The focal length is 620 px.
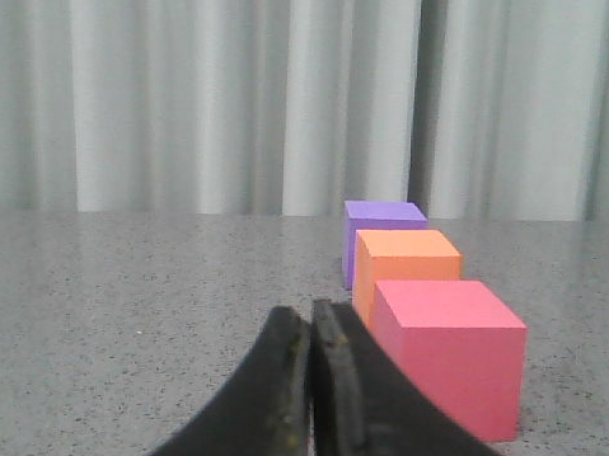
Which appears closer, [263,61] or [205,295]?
[205,295]

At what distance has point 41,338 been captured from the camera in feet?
1.307

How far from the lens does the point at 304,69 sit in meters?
0.672

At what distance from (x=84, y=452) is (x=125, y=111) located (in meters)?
0.481

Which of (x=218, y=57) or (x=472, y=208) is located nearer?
(x=218, y=57)

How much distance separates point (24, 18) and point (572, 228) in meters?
0.649

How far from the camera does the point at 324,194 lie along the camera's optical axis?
72.9cm

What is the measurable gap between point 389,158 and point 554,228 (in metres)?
0.202

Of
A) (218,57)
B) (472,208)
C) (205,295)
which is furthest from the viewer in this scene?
(472,208)

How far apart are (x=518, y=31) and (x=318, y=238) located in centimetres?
33.6

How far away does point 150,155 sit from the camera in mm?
724

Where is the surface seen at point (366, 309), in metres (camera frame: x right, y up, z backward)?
(0.040, -0.052, -0.402)

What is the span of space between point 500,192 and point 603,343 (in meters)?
0.363

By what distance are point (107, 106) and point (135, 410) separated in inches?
17.61

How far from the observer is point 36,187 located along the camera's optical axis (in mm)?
725

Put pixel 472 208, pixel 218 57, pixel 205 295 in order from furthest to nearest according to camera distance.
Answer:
pixel 472 208 > pixel 218 57 > pixel 205 295

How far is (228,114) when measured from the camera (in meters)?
0.693

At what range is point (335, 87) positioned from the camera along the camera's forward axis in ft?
2.291

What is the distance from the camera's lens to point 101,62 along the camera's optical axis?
2.200 feet

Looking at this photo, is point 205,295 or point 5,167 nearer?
point 205,295

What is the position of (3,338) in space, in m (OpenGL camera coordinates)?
(-0.188, -0.069, -0.397)

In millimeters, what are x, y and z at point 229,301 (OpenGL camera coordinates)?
(-56, -55, -465)

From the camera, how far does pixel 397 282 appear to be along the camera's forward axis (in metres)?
0.342
